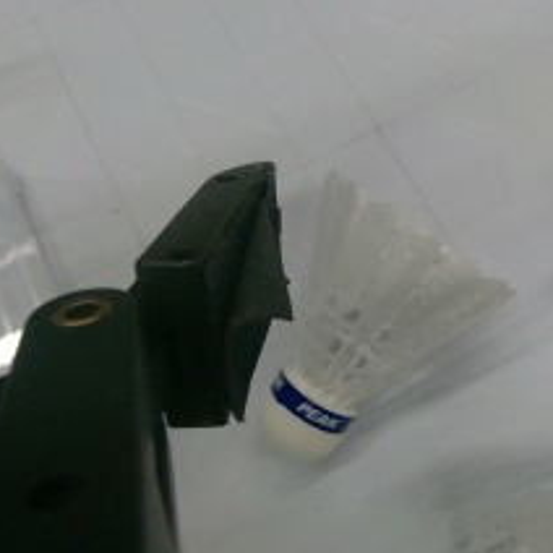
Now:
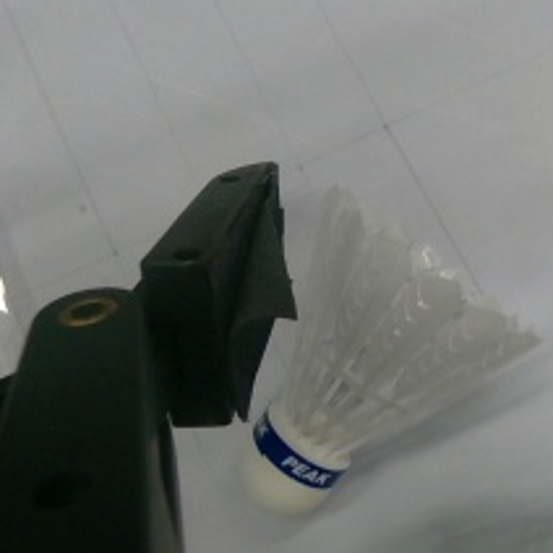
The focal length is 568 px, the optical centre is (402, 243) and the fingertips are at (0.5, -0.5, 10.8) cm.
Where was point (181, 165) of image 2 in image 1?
[200, 170]
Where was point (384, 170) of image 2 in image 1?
[377, 166]
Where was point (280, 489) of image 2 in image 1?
[295, 434]
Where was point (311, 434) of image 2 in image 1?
[321, 385]
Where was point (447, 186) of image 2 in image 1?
[433, 176]
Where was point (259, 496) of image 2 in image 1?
[276, 442]
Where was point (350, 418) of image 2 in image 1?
[355, 367]
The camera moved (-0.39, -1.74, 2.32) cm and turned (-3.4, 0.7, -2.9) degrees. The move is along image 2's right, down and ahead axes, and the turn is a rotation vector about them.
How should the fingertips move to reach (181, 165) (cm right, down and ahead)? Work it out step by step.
Match in image 1: (200, 170)
Lens distortion: small
Without the rotation = (200, 170) rotated by (3.4, -0.7, 2.9) degrees = (195, 125)
Parallax in y = 125 − 165 = -40 px
Pixels from centre = 125 − 243 = -118 px
Depth = (focal length × move down − pixels from centre × move ahead) ÷ parallax = (568 × (-1.74) − (-118) × 2.32) ÷ (-40) = (-988.32 − (-273.76)) ÷ (-40) = -714.56 ÷ (-40) = 17.9 cm
Right of the camera = (x − centre x) × depth ÷ focal length = (181 − 402) × 17.9 ÷ 568 = -7.0 cm
Down from the camera = (y − centre y) × depth ÷ focal length = (165 − 243) × 17.9 ÷ 568 = -2.5 cm
From the fingertips = (right, down, depth) − fingertips = (-7.0, -2.5, 17.9) − (0.5, -0.5, 10.8) = (-7.5, -2.0, 7.1) cm
If I closed now, would that point be between the fingertips? no
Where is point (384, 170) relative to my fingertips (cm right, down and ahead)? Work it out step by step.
Match in image 1: (377, 166)
Lens distortion: small
Without the rotation = (377, 166) rotated by (3.4, -0.7, 2.9) degrees = (375, 130)
Parallax in y = 130 − 170 = -40 px
Pixels from centre = 130 − 243 = -113 px
Depth = (focal length × move down − pixels from centre × move ahead) ÷ parallax = (568 × (-1.74) − (-113) × 2.32) ÷ (-40) = (-988.32 − (-262.16)) ÷ (-40) = -726.16 ÷ (-40) = 18.2 cm
Right of the camera = (x − centre x) × depth ÷ focal length = (384 − 402) × 18.2 ÷ 568 = -0.6 cm
Down from the camera = (y − centre y) × depth ÷ focal length = (170 − 243) × 18.2 ÷ 568 = -2.3 cm
From the fingertips = (right, down, depth) − fingertips = (-0.6, -2.3, 18.2) − (0.5, -0.5, 10.8) = (-1.1, -1.8, 7.4) cm
If I closed now, would that point be between the fingertips? no
